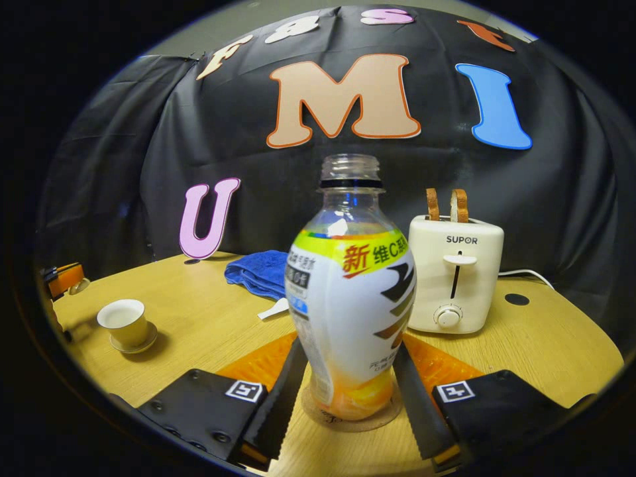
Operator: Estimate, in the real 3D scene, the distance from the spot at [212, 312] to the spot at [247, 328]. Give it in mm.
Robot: 97mm.
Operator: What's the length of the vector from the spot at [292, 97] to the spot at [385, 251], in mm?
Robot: 604mm.
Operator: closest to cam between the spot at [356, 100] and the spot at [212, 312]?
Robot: The spot at [212, 312].
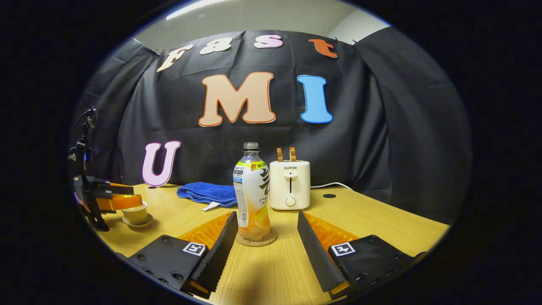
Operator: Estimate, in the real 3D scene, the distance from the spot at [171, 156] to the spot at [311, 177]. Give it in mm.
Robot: 796mm.
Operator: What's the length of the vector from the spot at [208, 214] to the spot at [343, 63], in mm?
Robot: 1094mm.
